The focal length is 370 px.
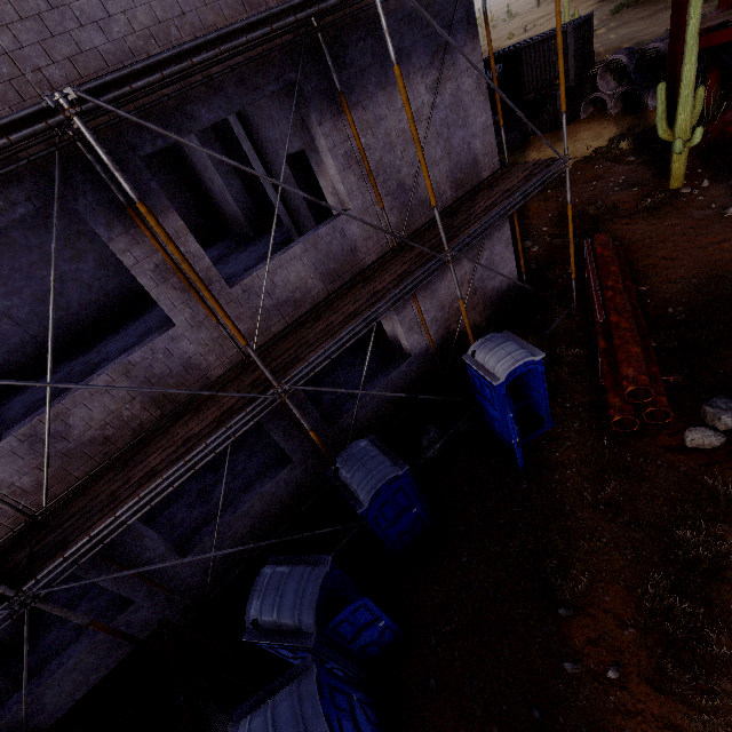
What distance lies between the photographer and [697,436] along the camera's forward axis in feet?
22.4

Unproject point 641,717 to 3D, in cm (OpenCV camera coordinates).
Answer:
(357, 457, 475)

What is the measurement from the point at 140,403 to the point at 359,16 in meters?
7.66

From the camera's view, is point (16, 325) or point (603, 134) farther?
point (603, 134)

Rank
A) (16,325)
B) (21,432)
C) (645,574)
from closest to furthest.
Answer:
1. (21,432)
2. (645,574)
3. (16,325)

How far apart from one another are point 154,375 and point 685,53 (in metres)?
17.3

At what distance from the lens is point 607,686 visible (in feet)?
16.6

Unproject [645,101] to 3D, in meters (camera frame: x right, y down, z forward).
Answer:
(14.61, -13.84, 19.12)

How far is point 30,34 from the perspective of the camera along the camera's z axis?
14.1 feet

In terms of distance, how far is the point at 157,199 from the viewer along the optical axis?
5.49 metres

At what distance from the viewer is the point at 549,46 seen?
64.9ft

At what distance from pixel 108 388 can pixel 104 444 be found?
2454 millimetres

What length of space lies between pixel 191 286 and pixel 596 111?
26754mm

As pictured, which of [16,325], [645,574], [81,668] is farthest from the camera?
[16,325]

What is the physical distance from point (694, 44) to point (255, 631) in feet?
60.8

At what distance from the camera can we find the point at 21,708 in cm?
662

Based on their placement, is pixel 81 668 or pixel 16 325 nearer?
pixel 81 668

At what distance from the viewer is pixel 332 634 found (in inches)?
206

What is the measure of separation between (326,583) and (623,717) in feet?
14.0

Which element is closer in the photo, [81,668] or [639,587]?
[639,587]

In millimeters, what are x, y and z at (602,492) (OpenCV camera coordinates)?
(4308, 2305, 6676)

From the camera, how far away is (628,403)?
24.1 feet

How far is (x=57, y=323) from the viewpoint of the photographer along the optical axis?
37.8 feet
